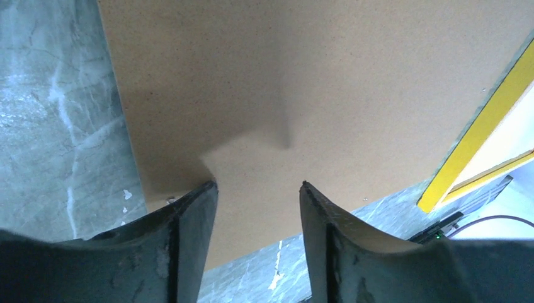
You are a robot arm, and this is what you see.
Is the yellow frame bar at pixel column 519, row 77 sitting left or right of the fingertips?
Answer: Easy: right.
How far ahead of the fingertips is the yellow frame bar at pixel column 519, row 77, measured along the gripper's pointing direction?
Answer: 5.3 in more.
